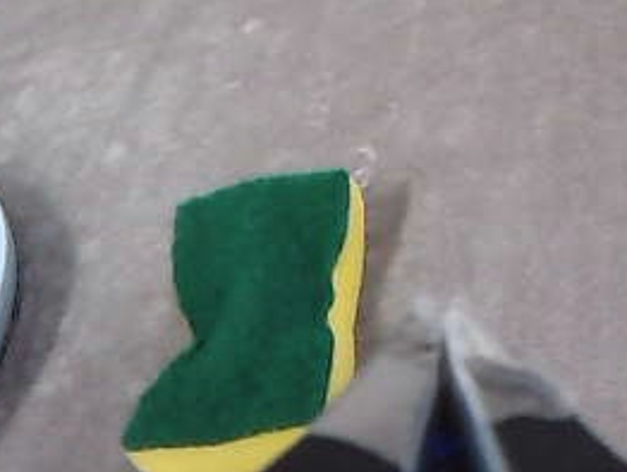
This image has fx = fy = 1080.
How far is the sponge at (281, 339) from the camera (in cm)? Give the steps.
Real size ≈ 6.0 cm
Edge pixels: (183, 316), (357, 357)
Size in pixels = √((357 - 183)² + (357 - 316)²) = 179 px
Distance from the camera = focal length × real size / size in pixels = 1080 × 6.0 / 179 = 36.2 cm
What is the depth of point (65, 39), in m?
0.564
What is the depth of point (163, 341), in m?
0.394
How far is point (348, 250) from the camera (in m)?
0.365
